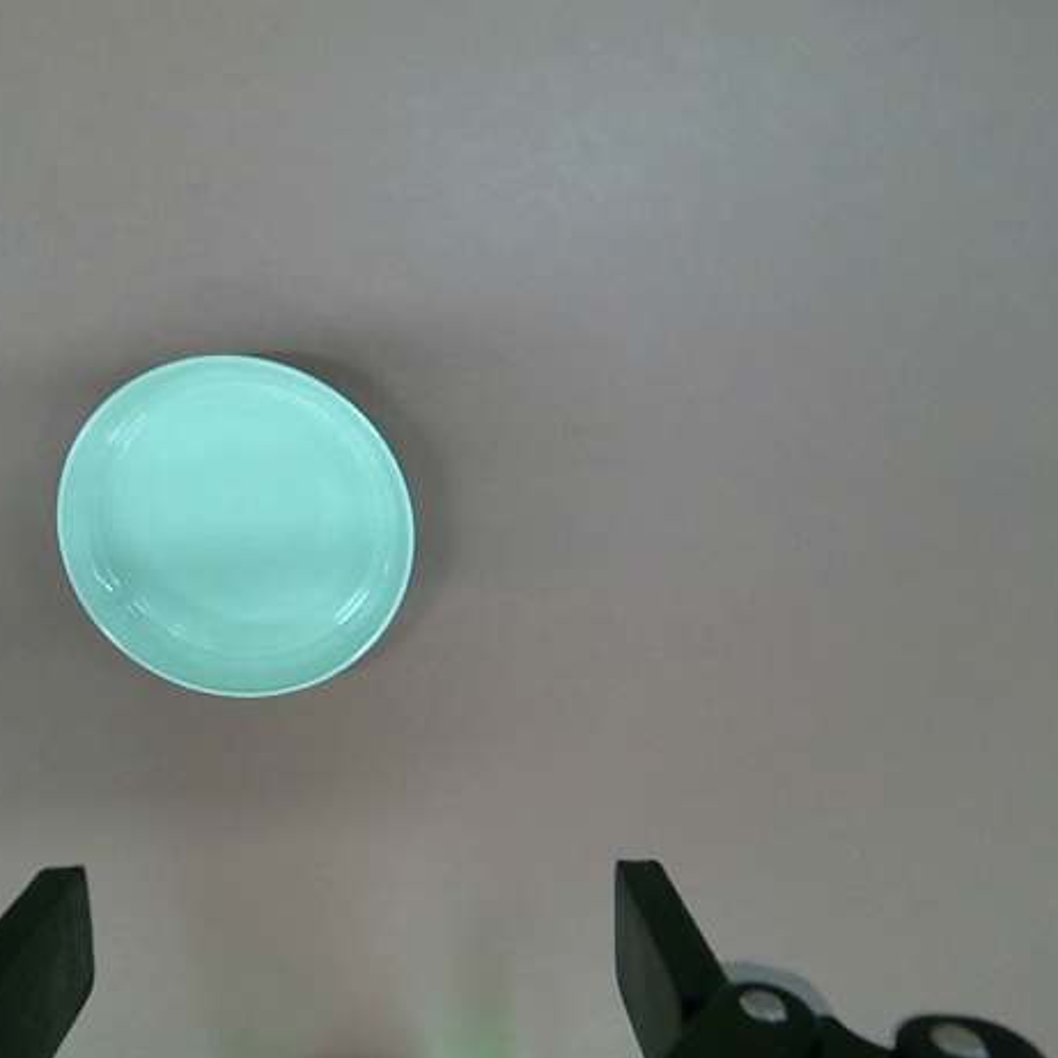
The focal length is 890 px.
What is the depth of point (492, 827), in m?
0.580
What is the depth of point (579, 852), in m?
0.585
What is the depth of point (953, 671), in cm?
53.7
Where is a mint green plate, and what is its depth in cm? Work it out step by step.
Pixel: (235, 506)
Opposite edges: (58, 526), (411, 526)
Apparent size = 411 − 58 = 353 px
True size ≈ 19.6 cm
Distance = focal length × true size / apparent size = 890 × 19.6 / 353 = 49.4 cm
